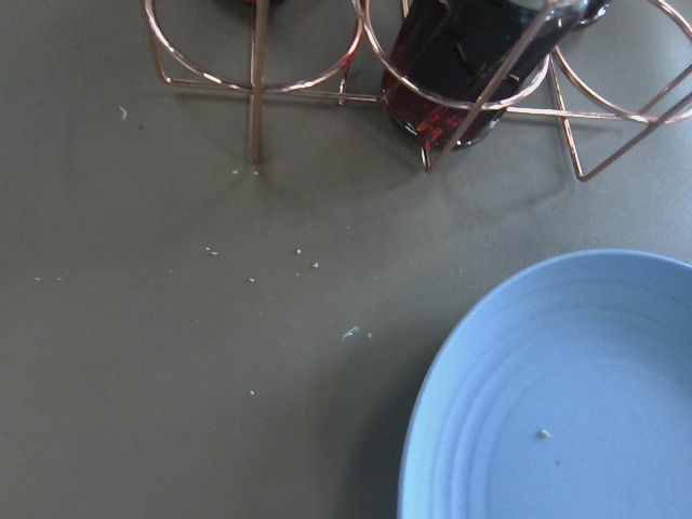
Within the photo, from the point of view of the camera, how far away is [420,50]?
21.1 centimetres

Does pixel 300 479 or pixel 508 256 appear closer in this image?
pixel 300 479

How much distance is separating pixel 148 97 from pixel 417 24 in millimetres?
133

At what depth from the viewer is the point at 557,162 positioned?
0.282 metres

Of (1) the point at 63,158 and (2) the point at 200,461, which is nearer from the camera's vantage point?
(2) the point at 200,461

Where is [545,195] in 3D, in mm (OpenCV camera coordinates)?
(108, -37, 273)

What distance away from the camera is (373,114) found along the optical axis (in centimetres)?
26.9

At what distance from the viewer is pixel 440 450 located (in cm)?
20.3

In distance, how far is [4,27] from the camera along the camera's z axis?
245mm

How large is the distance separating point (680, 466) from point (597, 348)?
0.210 feet

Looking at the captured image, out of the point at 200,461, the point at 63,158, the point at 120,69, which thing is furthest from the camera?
the point at 120,69

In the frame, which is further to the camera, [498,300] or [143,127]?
[143,127]

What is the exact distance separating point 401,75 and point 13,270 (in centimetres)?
17.9

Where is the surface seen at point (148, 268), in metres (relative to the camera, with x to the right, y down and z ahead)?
(-0.086, 0.003, 0.218)

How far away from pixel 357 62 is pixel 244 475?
0.216 m

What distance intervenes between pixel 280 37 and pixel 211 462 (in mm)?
216

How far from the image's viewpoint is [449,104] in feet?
0.679

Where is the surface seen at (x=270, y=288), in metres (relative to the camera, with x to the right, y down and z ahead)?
(-0.034, 0.012, 0.226)

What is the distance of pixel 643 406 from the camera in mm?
240

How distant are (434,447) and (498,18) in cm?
16.1

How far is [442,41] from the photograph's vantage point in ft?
0.652

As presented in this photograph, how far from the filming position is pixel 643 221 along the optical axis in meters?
0.281

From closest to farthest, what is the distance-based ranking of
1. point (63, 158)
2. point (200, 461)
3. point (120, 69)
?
point (200, 461) < point (63, 158) < point (120, 69)
